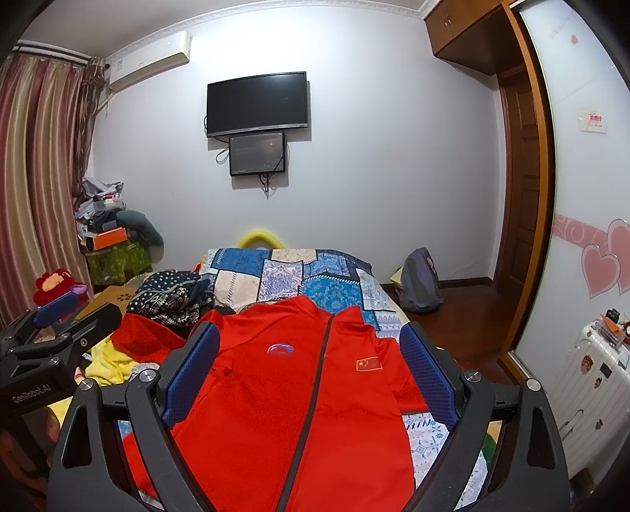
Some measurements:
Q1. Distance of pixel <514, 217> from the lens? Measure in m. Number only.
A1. 1.43

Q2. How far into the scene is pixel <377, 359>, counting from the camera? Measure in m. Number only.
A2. 0.50

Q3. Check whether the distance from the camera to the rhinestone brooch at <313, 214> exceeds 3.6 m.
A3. not in view

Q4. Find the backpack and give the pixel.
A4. <419, 279>

